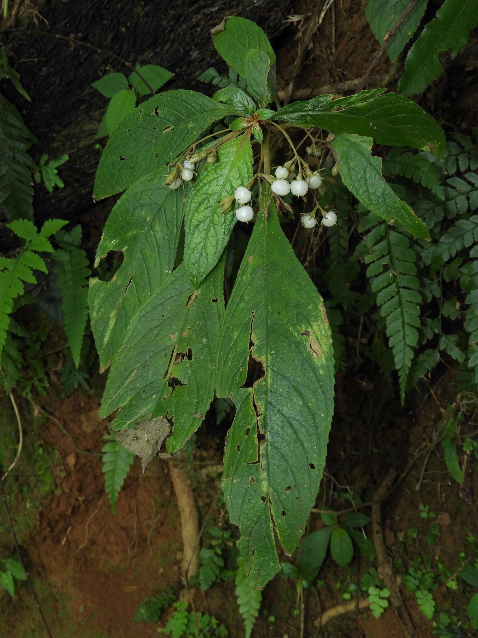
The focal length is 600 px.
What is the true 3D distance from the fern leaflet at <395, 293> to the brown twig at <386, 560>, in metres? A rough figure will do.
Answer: ~0.20 m
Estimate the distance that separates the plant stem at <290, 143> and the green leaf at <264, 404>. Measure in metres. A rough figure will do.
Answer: ~0.11 m
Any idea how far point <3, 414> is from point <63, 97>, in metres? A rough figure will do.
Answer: ~0.24 m
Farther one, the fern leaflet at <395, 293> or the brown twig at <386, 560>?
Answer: the brown twig
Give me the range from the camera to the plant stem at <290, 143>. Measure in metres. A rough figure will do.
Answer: ~0.26 m
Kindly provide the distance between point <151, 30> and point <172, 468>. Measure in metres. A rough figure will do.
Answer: ~0.31 m
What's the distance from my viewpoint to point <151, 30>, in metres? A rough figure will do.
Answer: ~0.34 m
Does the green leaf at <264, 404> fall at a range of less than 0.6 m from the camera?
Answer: yes
